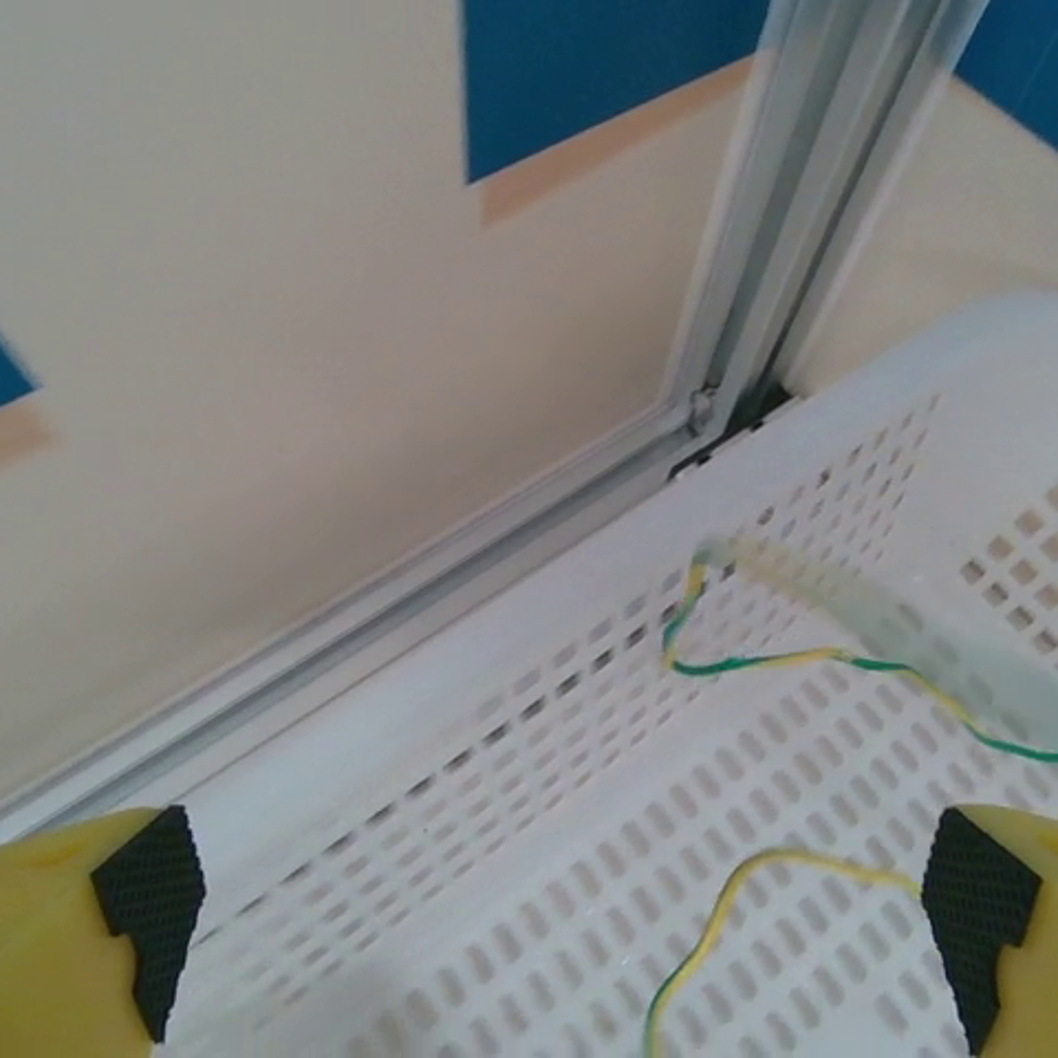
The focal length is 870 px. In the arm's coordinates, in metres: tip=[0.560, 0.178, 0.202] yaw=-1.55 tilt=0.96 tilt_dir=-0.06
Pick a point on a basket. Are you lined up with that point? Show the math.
Basket: at (499, 761)
Spot straight below the gripper: (493, 947)
Gap right in the picture ≈ -0.002 m
Gap up in the picture ≈ 0.039 m
Picture right, in the arm's axes = (cos(yaw), sin(yaw)) = (cos(-1.55), sin(-1.55)) = (0.021, -1.000)
Picture up, in the arm's axes = (-sin(yaw), cos(yaw)) = (1.000, 0.021)
Move = gap right · picture right + gap up · picture up = -0.002 · (0.021, -1.000) + 0.039 · (1.000, 0.021) = (0.039, 0.003) m
Target = tip + move = (0.560, 0.178) + (0.039, 0.003) = (0.599, 0.181) m
Length of the move = √(0.039² + 0.003²) = 0.039 m
Lined up (within 0.02 m)? 0.039 ≥ 0.02, so no
